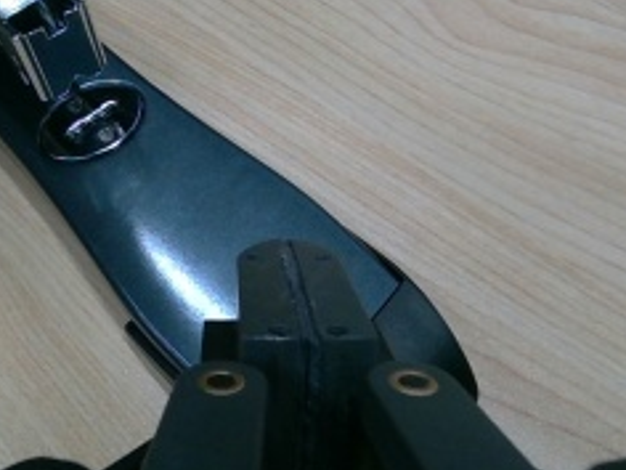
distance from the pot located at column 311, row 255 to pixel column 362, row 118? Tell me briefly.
This image doesn't seem to have a pot in it.

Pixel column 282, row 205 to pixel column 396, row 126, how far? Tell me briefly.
Approximately 50 millimetres.

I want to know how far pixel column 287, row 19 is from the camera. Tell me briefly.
Approximately 186 millimetres.

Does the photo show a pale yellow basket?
No.

